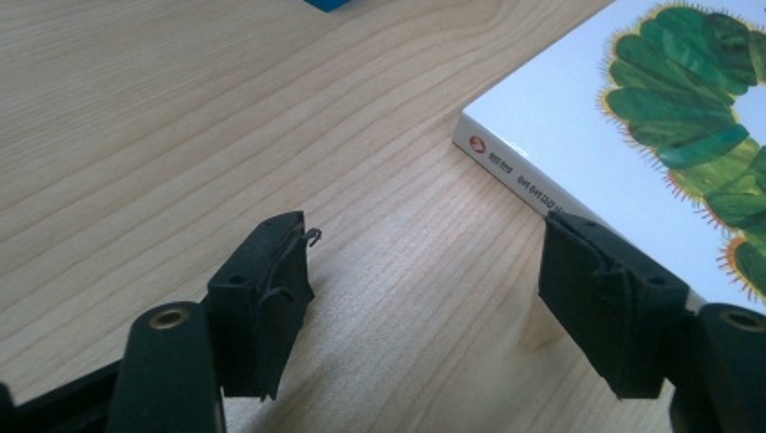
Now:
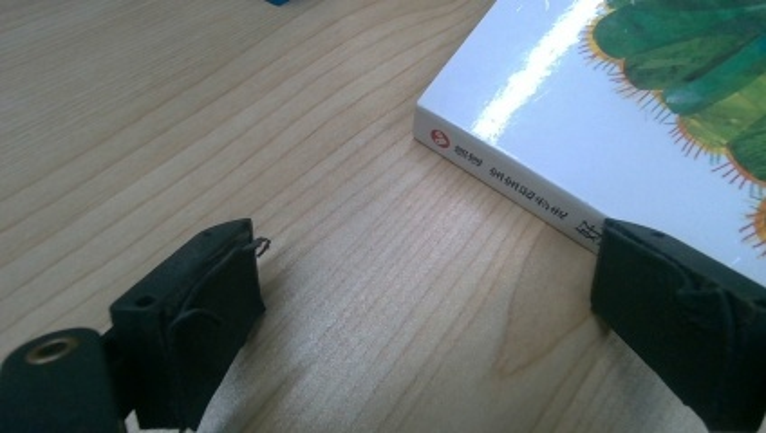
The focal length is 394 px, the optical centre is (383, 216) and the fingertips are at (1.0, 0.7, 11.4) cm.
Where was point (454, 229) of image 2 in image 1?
[486, 225]
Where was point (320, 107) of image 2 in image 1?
[367, 108]
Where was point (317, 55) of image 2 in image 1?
[363, 60]
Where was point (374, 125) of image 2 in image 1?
[416, 128]
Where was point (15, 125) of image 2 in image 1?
[84, 103]
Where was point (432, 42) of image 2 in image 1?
[467, 58]
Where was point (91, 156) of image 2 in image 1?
[156, 136]
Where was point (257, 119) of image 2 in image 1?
[310, 115]
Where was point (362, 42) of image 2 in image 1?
[404, 52]
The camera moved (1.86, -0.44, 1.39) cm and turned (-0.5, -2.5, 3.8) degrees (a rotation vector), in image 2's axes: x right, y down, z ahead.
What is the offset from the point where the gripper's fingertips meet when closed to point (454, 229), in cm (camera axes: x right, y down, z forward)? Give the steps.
Same point in image 1: (486, 225)
Lens distortion: small
Without the rotation = (486, 225) rotated by (0.5, 2.5, -3.8) degrees = (505, 214)
Disparity in x = 505 - 454 = 51 px
Pixels from centre = 505 - 383 = 122 px
Depth = (focal length · move right - pixels from centre · move ahead) / disparity = (394 · 1.86 - 122 · 1.39) / 51 = (732.84 - 169.58) / 51 = 563.26 / 51 = 11.0 cm
Right of the camera = (x - centre x) · depth / focal length = (454 - 383) · 11.0 / 394 = 2.0 cm
Down from the camera = (y - centre y) · depth / focal length = (229 - 216) · 11.0 / 394 = 0.4 cm
Offset = (right, down, depth) - fingertips = (2.0, 0.4, 11.0) - (1.0, 0.7, 11.4) = (1.0, -0.3, -0.4) cm
Would the fingertips close on that exact spot? yes
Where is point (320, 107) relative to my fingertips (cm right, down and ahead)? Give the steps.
Same point in image 1: (367, 108)
Lens distortion: small
Without the rotation = (367, 108) rotated by (0.5, 2.5, -3.8) degrees = (377, 105)
Disparity in x = 377 - 320 = 57 px
Pixels from centre = 377 - 383 = -6 px
Depth = (focal length · move right - pixels from centre · move ahead) / disparity = (394 · 1.86 - (-6) · 1.39) / 57 = (732.84 - (-8.34)) / 57 = 741.18 / 57 = 13.0 cm
Right of the camera = (x - centre x) · depth / focal length = (320 - 383) · 13.0 / 394 = -2.1 cm
Down from the camera = (y - centre y) · depth / focal length = (107 - 216) · 13.0 / 394 = -3.6 cm
Offset = (right, down, depth) - fingertips = (-2.1, -3.6, 13.0) - (1.0, 0.7, 11.4) = (-3.1, -4.3, 1.6) cm
Would the fingertips close on that exact spot? no
